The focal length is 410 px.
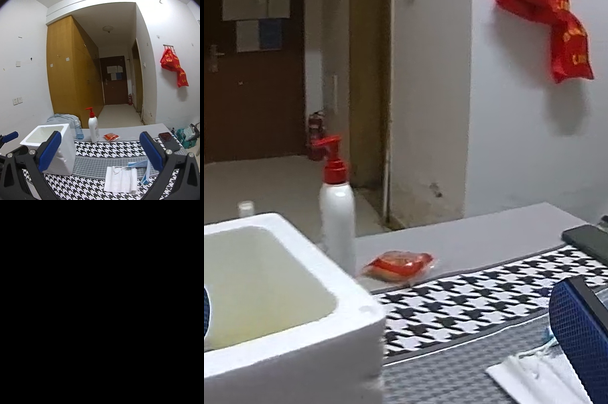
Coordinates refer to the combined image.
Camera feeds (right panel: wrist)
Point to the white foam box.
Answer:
[241, 336]

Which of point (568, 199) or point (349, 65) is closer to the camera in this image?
point (568, 199)

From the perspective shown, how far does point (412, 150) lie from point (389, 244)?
1457 millimetres

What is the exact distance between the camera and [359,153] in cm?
302.6

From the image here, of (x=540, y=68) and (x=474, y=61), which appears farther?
(x=540, y=68)

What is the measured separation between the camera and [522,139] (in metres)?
1.657

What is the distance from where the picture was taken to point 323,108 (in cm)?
383.2

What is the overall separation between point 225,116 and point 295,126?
2.290 ft

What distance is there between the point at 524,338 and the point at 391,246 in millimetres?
275

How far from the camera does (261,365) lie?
17.6 cm

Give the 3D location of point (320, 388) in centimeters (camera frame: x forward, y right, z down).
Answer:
(20.3, -4.4, 10.1)

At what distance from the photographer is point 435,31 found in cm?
167.7

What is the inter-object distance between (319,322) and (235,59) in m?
3.810

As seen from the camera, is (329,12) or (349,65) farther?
(329,12)

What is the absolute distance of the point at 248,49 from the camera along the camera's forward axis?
3434 millimetres

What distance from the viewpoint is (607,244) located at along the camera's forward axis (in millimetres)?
613

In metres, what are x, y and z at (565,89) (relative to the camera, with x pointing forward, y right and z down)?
(1.667, 0.702, -0.473)

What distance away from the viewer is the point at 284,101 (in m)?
3.737
